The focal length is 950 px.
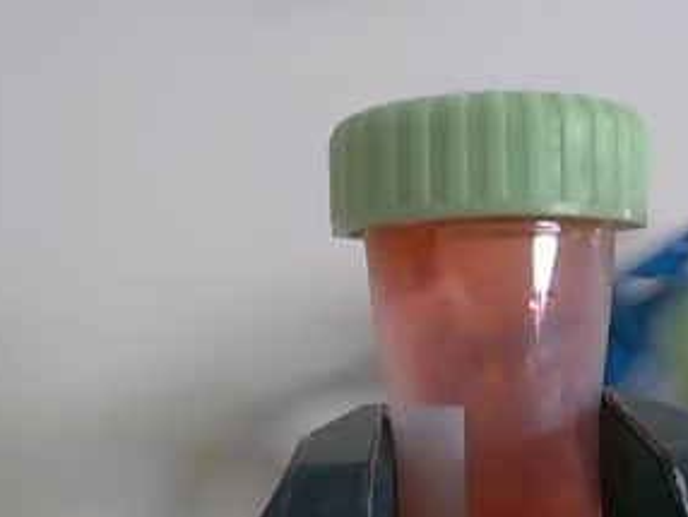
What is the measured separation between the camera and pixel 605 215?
0.092m

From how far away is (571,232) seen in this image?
9.3 cm

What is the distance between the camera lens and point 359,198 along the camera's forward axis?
0.319 ft

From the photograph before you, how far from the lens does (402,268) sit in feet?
0.314

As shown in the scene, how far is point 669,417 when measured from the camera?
88mm

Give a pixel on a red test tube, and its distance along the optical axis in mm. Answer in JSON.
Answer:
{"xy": [506, 462], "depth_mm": 90}

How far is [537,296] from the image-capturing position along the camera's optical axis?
3.59 inches

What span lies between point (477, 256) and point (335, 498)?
2.8 centimetres

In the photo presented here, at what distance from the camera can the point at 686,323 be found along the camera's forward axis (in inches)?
5.73

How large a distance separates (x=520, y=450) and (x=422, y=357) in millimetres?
14

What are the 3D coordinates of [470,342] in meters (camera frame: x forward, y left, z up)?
(0.091, -0.012, -0.008)

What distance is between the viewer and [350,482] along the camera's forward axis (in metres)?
0.082

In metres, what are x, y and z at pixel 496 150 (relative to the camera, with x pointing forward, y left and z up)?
(0.090, -0.015, 0.010)
